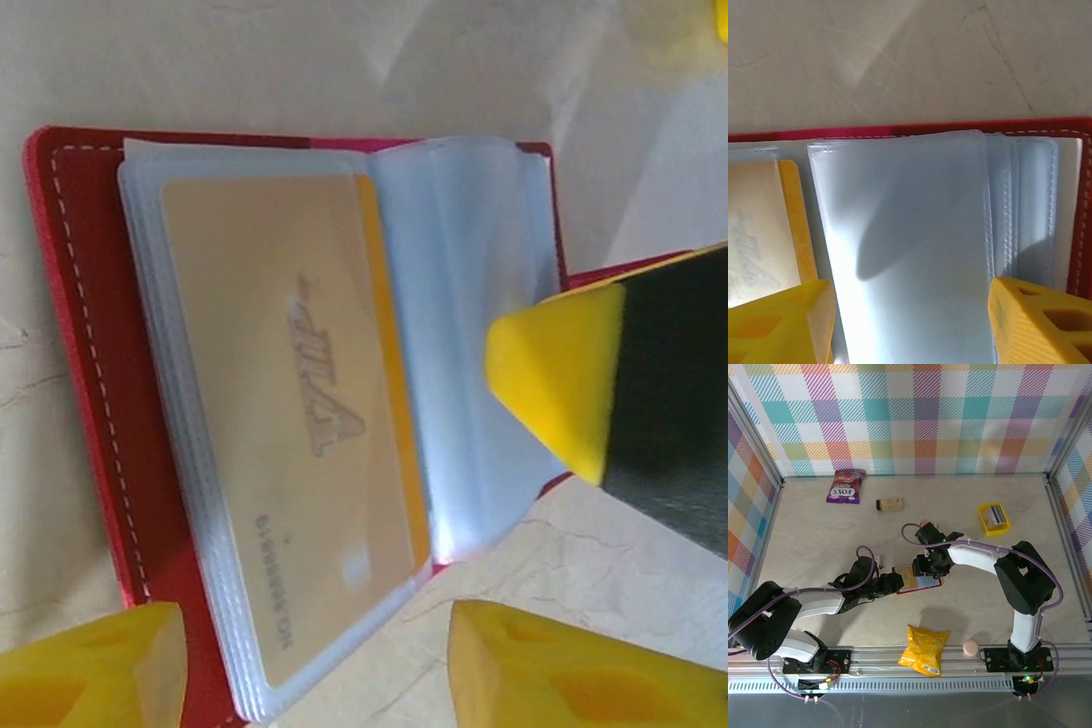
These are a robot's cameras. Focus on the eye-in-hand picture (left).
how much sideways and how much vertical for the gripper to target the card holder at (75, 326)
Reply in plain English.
Correction is 0.03 m left and 0.04 m up.
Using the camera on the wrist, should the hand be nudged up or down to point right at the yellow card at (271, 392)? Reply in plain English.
Shift up.
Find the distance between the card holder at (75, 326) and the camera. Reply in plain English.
The camera is 0.09 m from the card holder at (75, 326).
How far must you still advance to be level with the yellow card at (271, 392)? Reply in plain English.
Still 0.03 m.
